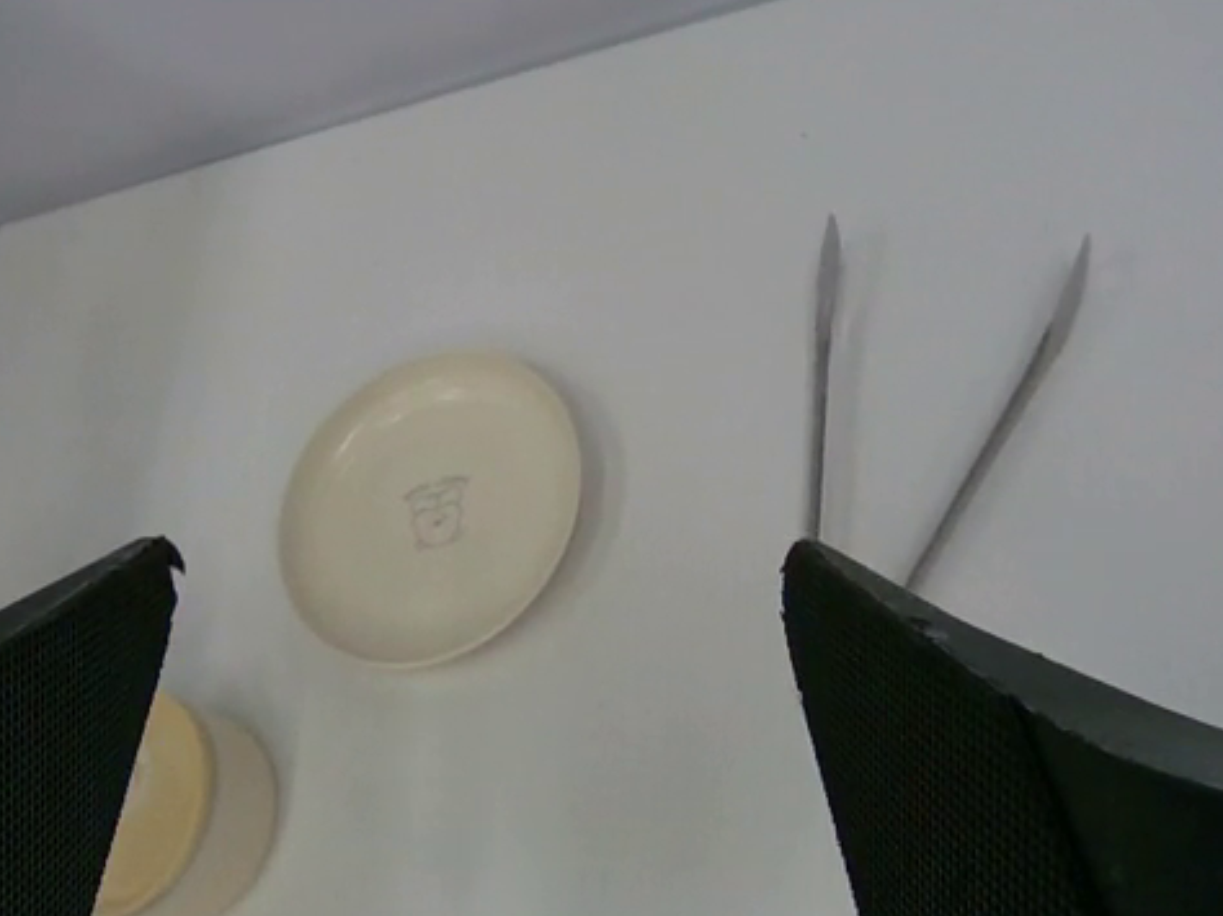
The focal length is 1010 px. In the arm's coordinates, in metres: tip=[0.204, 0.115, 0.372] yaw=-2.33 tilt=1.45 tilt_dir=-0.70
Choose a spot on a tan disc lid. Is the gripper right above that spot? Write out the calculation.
Tan disc lid: at (171, 788)
Going straight down, the gripper lands at: (818, 884)
Offset right in the picture ≈ -0.301 m
Offset up in the picture ≈ 0.055 m
Picture right, in the arm's axes = (cos(yaw), sin(yaw)) = (cos(-2.33), sin(-2.33)) = (-0.688, -0.725)
Picture up, in the arm's axes = (-sin(yaw), cos(yaw)) = (0.725, -0.688)
Move = offset right × picture right + offset up × picture up = -0.301 × (-0.688, -0.725) + 0.055 × (0.725, -0.688) = (0.247, 0.180) m
Target = tip + move = (0.204, 0.115) + (0.247, 0.180) = (0.451, 0.295) m
Distance to move = √(0.247² + 0.180²) = 0.306 m
Lined up (within 0.02 m)? 0.306 ≥ 0.02, so no
